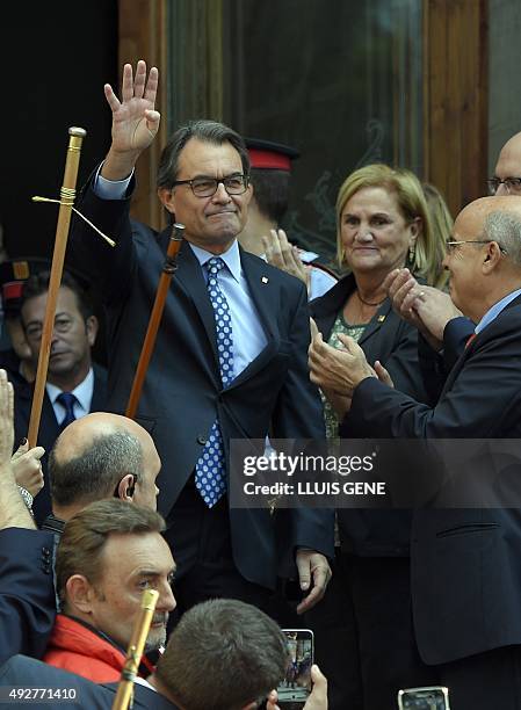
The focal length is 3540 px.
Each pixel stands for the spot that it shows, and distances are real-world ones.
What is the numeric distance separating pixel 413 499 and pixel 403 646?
38.5 inches

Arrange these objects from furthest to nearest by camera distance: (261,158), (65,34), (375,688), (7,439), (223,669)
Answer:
(65,34), (261,158), (375,688), (7,439), (223,669)

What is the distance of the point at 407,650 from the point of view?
1034 centimetres

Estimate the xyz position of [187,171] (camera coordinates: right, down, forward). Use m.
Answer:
(-0.22, -0.54, 10.45)

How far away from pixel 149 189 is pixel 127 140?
16.5ft

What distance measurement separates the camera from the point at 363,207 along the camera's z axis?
11687mm

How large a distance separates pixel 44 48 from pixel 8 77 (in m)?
0.20

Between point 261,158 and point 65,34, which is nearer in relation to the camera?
point 261,158

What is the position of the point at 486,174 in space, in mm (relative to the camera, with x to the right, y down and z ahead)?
(921, -735, 14430)

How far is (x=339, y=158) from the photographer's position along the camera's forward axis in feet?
48.8

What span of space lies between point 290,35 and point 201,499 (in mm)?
5151

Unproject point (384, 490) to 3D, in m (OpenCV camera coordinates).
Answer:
(0.35, 0.39, 10.12)

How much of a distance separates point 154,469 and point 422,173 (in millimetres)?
6052

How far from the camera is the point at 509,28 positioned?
14320 millimetres

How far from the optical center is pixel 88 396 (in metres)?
13.4

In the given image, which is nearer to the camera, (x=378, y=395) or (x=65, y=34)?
(x=378, y=395)

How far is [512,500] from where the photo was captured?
29.9 ft

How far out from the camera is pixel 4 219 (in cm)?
1570

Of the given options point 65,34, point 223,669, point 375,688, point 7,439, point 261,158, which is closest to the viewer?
point 223,669

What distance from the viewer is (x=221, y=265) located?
1058 centimetres

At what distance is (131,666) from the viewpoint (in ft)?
18.2

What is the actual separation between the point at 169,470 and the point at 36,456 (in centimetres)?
97

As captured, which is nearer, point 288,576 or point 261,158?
point 288,576
